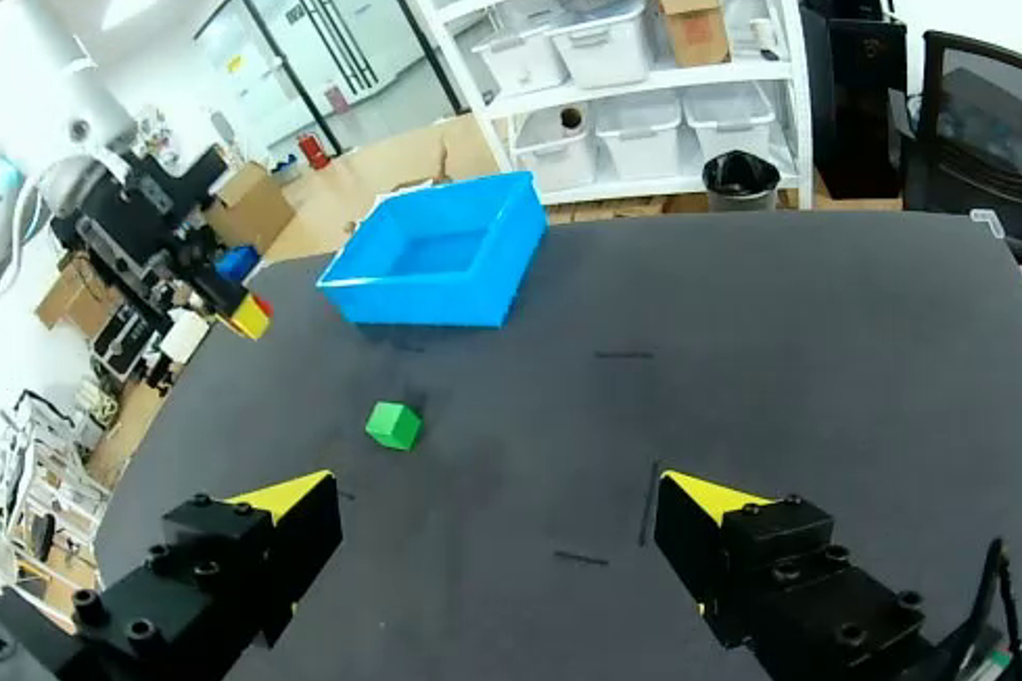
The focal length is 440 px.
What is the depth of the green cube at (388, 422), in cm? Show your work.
Actual size ≈ 4.5 cm
Opposite edges: (371, 413), (418, 437)
Apparent size = √((418 − 371)² + (437 − 413)²) = 53 px
Distance = focal length × actual size ÷ apparent size = 440 × 4.5 ÷ 53 = 37.4 cm
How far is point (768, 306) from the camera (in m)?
0.32
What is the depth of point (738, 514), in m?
0.07
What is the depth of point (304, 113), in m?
3.65
